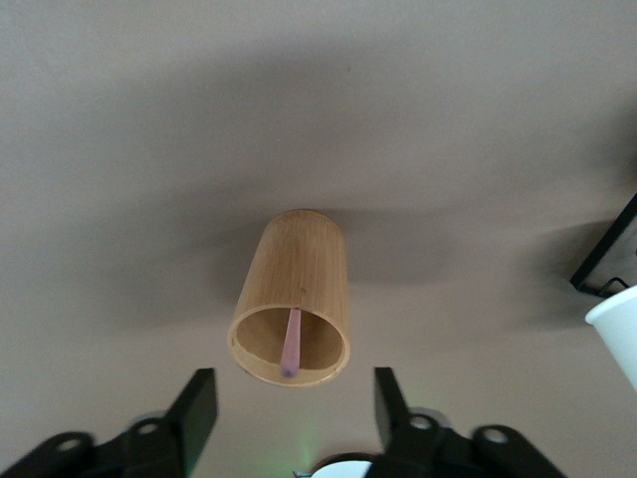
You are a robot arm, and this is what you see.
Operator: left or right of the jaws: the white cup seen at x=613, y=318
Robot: right
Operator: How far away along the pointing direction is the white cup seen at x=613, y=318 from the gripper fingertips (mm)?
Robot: 106
